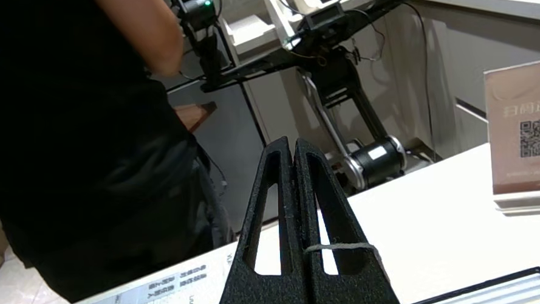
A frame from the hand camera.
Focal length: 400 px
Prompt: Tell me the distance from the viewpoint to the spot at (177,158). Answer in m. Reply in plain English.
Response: Roughly 0.64 m.

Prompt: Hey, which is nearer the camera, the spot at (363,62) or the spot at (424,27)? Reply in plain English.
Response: The spot at (424,27) is closer to the camera.

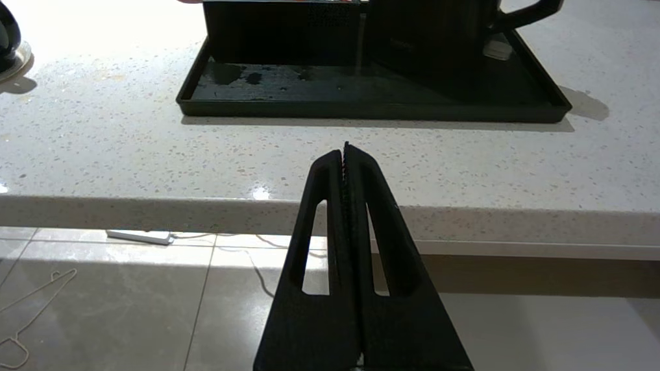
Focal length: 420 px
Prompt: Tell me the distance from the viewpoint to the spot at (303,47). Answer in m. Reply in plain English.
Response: Roughly 0.43 m.

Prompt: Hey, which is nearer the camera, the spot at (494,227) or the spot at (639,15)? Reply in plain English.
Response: The spot at (494,227) is closer to the camera.

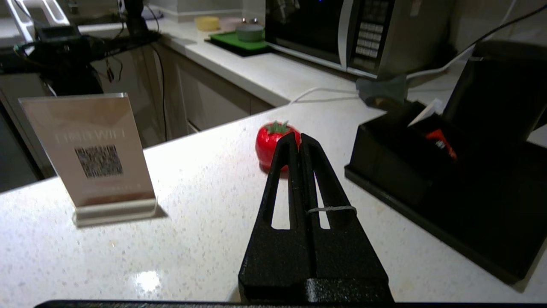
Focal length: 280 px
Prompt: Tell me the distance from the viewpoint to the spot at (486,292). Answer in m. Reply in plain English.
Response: Roughly 0.29 m.

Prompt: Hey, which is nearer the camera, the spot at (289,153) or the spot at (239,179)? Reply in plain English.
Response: The spot at (289,153) is closer to the camera.

